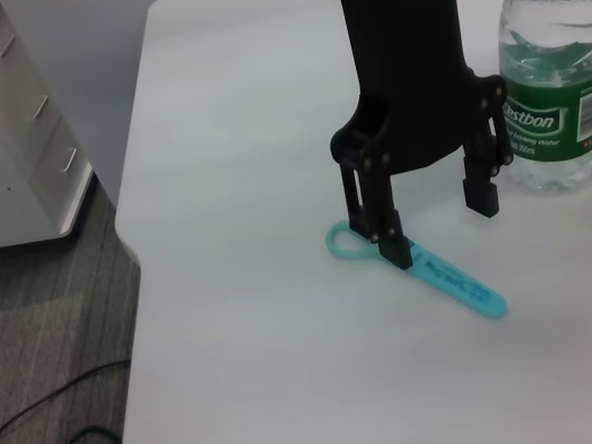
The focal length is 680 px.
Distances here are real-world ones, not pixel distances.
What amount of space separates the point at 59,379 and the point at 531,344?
1236 mm

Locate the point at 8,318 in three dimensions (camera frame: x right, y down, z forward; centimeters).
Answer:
(-64.7, 21.6, 157.4)

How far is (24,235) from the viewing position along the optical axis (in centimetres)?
169.6

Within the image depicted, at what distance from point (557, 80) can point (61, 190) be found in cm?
154.4

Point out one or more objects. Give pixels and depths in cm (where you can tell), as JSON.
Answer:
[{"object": "clear bottle", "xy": [549, 57]}, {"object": "white cabinet", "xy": [7, 124], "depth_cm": 155.0}]

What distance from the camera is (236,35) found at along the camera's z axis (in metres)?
0.673

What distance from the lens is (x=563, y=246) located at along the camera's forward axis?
398 millimetres

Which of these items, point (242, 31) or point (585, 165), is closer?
point (585, 165)

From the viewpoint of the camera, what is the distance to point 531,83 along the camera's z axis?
380 mm

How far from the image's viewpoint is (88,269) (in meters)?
1.637

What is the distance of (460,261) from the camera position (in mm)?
405

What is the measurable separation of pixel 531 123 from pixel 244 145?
22.7cm

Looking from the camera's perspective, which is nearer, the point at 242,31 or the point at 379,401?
the point at 379,401

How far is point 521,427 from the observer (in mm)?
325

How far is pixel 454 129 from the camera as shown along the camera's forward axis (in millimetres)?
346

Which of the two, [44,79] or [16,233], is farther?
[16,233]

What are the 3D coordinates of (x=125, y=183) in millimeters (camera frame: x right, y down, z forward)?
(-131, -30, 532)

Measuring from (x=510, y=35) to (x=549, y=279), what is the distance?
0.138 m
